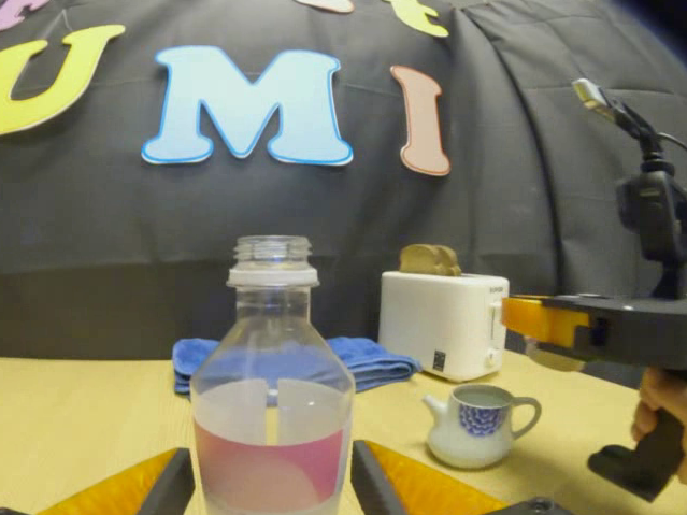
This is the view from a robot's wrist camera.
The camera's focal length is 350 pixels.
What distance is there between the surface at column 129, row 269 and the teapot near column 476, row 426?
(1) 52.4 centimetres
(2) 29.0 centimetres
1
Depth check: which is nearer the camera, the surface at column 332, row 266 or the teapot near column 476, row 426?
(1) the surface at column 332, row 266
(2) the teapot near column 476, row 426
2
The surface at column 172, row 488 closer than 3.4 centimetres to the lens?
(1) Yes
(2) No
2
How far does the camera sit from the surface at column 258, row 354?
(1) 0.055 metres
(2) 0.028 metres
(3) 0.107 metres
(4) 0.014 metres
3
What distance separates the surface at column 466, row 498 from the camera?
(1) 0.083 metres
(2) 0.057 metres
1
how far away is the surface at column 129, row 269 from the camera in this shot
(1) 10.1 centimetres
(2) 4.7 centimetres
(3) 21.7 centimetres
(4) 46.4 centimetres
4
